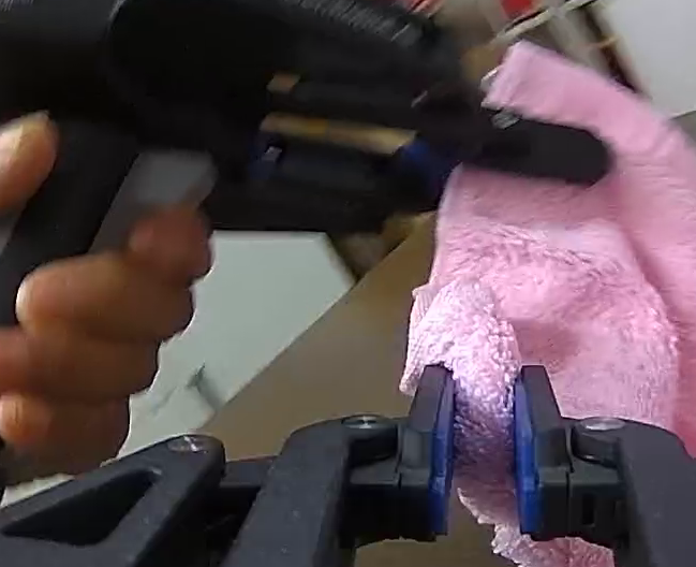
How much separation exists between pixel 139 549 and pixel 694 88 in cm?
180.9

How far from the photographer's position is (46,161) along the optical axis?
0.639 ft

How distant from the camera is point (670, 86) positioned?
167.5cm

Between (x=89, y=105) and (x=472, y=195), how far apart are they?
0.371 ft

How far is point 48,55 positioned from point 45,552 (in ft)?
0.527

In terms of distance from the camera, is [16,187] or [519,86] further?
[519,86]

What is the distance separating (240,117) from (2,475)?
0.392 ft

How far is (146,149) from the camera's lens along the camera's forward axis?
0.731ft

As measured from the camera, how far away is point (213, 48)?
7.84 inches

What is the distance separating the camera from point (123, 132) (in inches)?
8.59

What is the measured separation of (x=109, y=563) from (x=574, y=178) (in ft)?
0.632

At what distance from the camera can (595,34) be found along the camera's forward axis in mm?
1786

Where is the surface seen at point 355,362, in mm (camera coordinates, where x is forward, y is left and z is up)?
(613, -5, -60)

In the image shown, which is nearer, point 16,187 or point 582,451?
point 582,451

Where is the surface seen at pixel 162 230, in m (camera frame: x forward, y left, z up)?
(0.209, 0.050, 0.013)

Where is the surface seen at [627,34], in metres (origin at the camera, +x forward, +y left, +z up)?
(1.679, -0.628, 0.564)

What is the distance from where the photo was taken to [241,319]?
149.4cm

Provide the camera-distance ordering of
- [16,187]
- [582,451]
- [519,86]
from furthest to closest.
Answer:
[519,86] → [16,187] → [582,451]

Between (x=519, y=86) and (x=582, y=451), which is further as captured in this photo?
(x=519, y=86)

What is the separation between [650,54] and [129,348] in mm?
1717

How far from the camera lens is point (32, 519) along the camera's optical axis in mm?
77

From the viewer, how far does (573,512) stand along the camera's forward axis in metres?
0.092

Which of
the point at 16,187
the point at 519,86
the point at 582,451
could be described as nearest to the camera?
the point at 582,451
